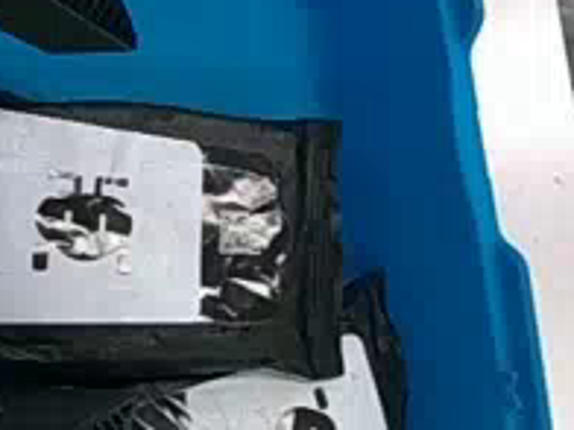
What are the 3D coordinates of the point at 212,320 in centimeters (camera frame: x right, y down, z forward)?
(-2.2, 3.2, 19.5)

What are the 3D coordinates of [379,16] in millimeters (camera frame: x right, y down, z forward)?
(36, -78, 245)

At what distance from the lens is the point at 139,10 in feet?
0.775

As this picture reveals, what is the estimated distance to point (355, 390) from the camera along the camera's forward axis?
21.7cm

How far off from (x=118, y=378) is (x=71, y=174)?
60 millimetres

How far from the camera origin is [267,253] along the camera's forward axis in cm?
20.6

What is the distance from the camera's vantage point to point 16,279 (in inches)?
6.86

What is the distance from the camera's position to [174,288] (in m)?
0.192

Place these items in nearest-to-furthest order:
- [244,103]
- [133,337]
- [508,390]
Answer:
[133,337] < [508,390] < [244,103]

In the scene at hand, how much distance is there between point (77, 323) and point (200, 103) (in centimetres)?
9.9

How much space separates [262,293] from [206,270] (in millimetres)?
19

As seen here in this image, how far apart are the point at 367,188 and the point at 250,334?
87 millimetres

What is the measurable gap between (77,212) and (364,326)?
0.348 feet

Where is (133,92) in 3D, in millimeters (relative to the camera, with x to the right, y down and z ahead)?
(-53, -43, 231)

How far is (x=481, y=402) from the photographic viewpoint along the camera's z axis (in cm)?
22.3

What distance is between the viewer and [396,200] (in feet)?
0.807

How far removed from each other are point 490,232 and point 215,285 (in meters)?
0.099

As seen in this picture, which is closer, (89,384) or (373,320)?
(89,384)

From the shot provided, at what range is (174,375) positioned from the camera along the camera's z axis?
0.192 metres

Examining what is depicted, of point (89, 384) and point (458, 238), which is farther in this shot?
point (458, 238)

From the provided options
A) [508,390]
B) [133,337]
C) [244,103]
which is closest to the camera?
[133,337]

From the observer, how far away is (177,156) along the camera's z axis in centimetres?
19.8

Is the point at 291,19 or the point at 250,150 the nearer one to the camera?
the point at 250,150
